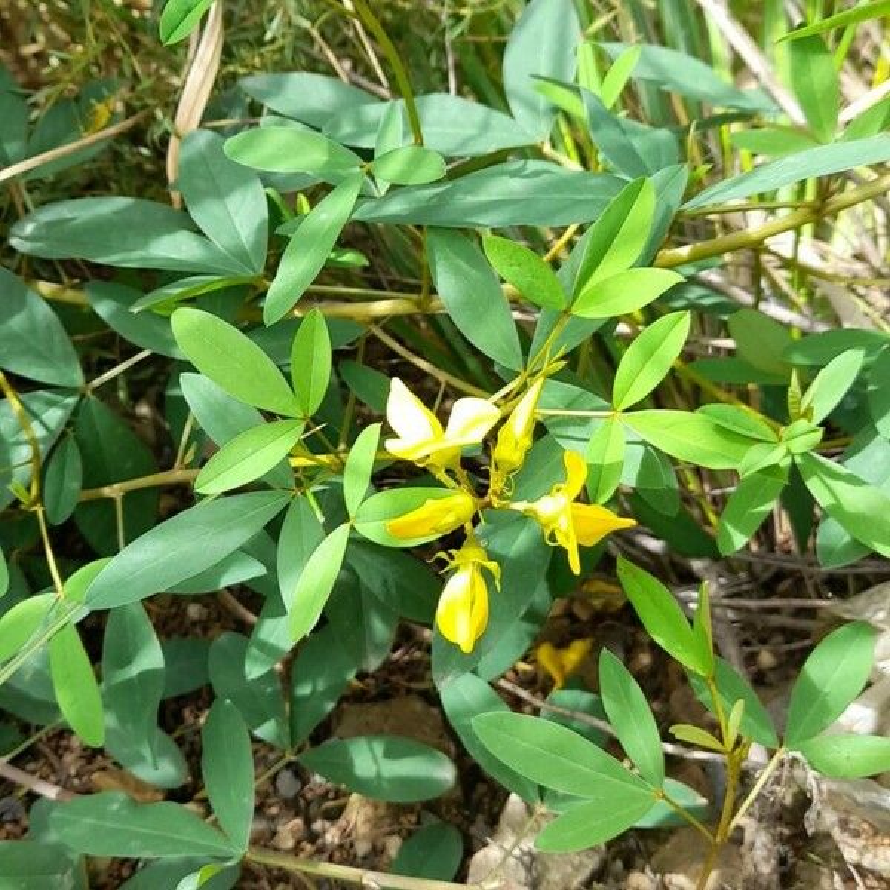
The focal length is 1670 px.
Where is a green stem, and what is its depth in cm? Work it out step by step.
Location: (356, 872)
Endpoints: (246, 858), (502, 884)
Apparent span = √((502 - 246)² + (884 - 858)²) = 257 px
True span ≈ 7.3 cm
Depth = focal length × true span / apparent span = 1670 × 7.3 / 257 = 47.4 cm
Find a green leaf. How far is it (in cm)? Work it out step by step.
Location: (499, 199)
Endpoints: (356, 211), (620, 184)
Apparent span = √((620 - 356)² + (211 - 184)²) = 265 px
True span ≈ 7.1 cm
Depth = focal length × true span / apparent span = 1670 × 7.1 / 265 = 44.7 cm
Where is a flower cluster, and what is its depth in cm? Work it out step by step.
Location: (470, 506)
Endpoints: (396, 378), (485, 625)
Apparent span = √((485 - 396)² + (625 - 378)²) = 263 px
True span ≈ 6.2 cm
Depth = focal length × true span / apparent span = 1670 × 6.2 / 263 = 39.4 cm
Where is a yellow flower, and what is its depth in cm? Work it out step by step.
Location: (571, 513)
Endpoints: (562, 459), (580, 570)
Apparent span = √((580 - 562)² + (570 - 459)²) = 112 px
True span ≈ 2.6 cm
Depth = focal length × true span / apparent span = 1670 × 2.6 / 112 = 38.8 cm
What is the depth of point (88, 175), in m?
0.576
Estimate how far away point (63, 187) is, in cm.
57.0
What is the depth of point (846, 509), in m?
0.432
